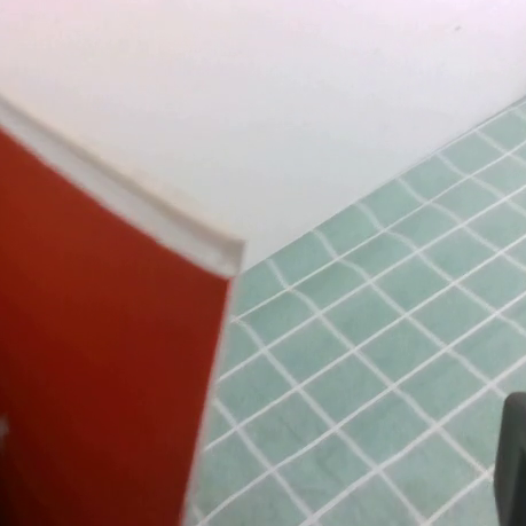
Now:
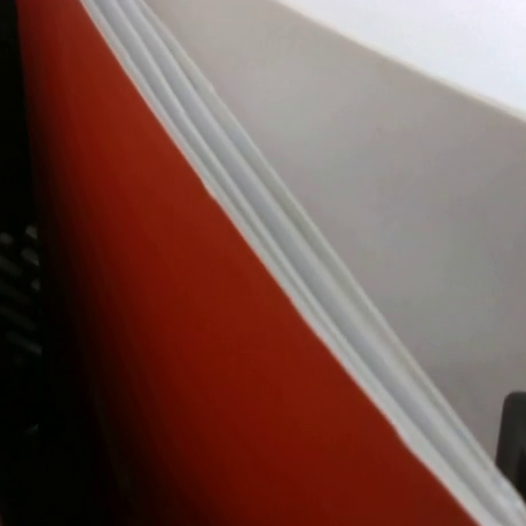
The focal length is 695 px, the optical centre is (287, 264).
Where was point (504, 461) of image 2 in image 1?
on the gripper
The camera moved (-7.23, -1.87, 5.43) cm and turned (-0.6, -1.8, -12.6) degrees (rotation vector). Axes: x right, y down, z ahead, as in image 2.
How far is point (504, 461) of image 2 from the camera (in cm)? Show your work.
In image 1: it moves with the camera, so can't triangulate
Depth ≈ 11.1 cm
